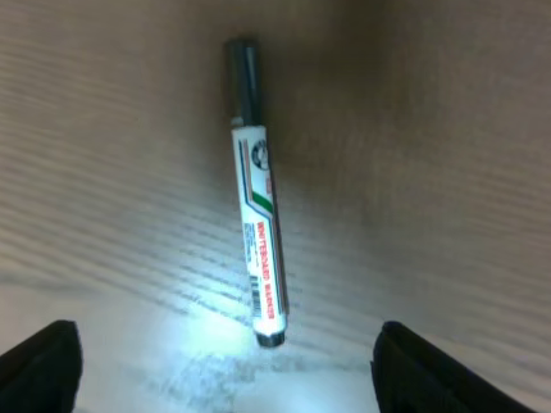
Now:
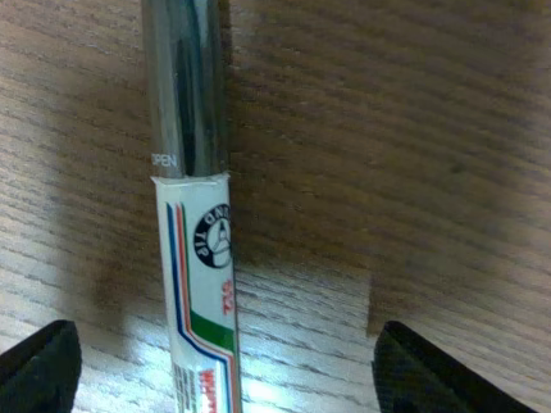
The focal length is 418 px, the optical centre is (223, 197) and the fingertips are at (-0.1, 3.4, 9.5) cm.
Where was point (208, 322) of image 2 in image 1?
[261, 197]
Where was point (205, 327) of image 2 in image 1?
[259, 200]
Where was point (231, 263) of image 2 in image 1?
[270, 169]
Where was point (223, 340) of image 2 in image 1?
[269, 207]
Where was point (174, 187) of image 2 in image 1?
[242, 130]
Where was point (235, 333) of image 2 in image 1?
[274, 205]
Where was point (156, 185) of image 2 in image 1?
[233, 132]
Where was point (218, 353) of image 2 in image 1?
[266, 213]
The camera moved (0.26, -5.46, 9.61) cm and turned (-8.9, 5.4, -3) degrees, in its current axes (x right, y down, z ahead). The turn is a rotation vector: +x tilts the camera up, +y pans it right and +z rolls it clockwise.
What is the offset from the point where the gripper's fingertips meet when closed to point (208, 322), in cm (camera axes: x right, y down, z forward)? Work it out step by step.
In image 1: (261, 197)
Lens distortion: small
With the camera's turn undone = (261, 197) rotated by (8.9, -5.4, 3) degrees = (223, 133)
Parallax in y = 133 - 322 = -189 px
Pixels from centre = 133 - 197 = -64 px
Depth = (focal length × move down - pixels from centre × move ahead) / parallax = (418 × (-5.46) - (-64) × 9.61) / (-189) = (-2282.28 - (-615.04)) / (-189) = -1667.24 / (-189) = 8.8 cm
Right of the camera = (x - centre x) × depth / focal length = (208 - 223) × 8.8 / 418 = -0.3 cm
Down from the camera = (y - centre y) × depth / focal length = (322 - 197) × 8.8 / 418 = 2.6 cm
Offset = (right, down, depth) - fingertips = (-0.3, 2.6, 8.8) - (-0.1, 3.4, 9.5) = (-0.2, -0.8, -0.7) cm
Between the fingers? yes
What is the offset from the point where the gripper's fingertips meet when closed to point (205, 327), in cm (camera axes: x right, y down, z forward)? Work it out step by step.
In image 1: (259, 200)
Lens distortion: small
With the camera's turn undone = (259, 200) rotated by (8.9, -5.4, 3) degrees = (221, 136)
Parallax in y = 136 - 327 = -191 px
Pixels from centre = 136 - 197 = -61 px
Depth = (focal length × move down - pixels from centre × move ahead) / parallax = (418 × (-5.46) - (-61) × 9.61) / (-191) = (-2282.28 - (-586.21)) / (-191) = -1696.07 / (-191) = 8.9 cm
Right of the camera = (x - centre x) × depth / focal length = (205 - 223) × 8.9 / 418 = -0.4 cm
Down from the camera = (y - centre y) × depth / focal length = (327 - 197) × 8.9 / 418 = 2.8 cm
Offset = (right, down, depth) - fingertips = (-0.4, 2.8, 8.9) - (-0.1, 3.4, 9.5) = (-0.3, -0.6, -0.6) cm
Between the fingers? yes
